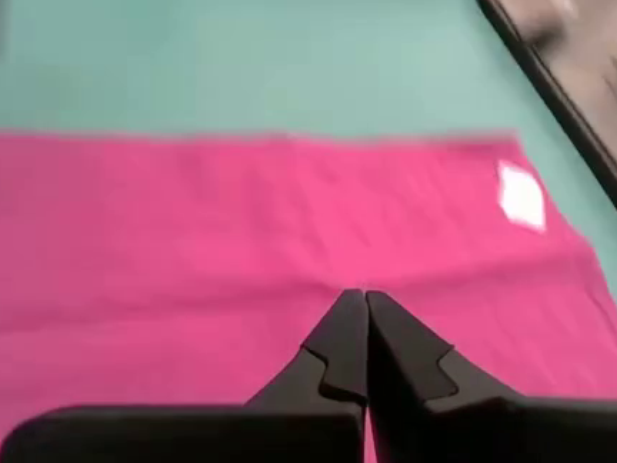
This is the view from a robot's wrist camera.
Operator: How far from the camera would you say the tag near column 520, row 199 is?
Robot: Approximately 0.402 m.
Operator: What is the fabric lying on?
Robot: The fabric is lying on a pale green surface.
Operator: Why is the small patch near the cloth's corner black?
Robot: The small patch near the cloth's corner is white, not black.
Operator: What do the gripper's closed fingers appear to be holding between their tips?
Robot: Nothing visible
